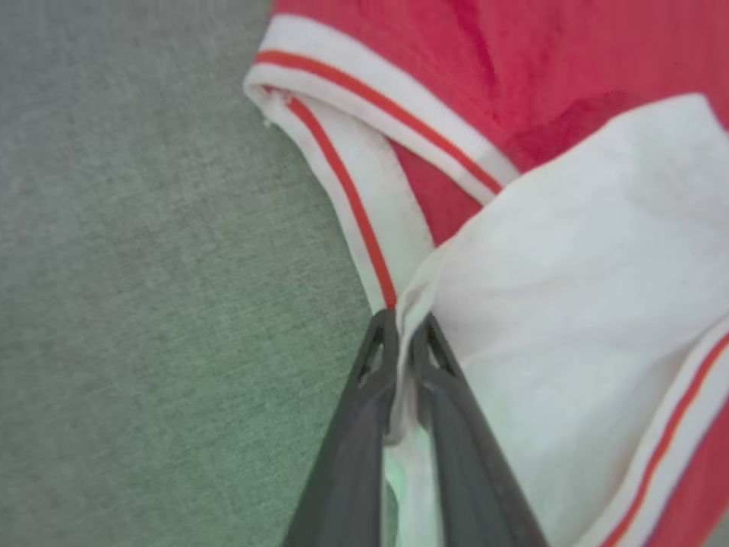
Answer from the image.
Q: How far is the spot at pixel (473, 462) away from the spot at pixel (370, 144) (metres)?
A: 0.080m
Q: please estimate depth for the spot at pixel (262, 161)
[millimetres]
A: 107mm
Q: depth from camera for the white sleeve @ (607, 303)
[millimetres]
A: 99mm
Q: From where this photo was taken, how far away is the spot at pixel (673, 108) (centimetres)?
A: 9.4cm
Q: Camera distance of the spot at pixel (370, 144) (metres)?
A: 0.102m
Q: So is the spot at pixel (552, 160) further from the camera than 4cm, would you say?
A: yes
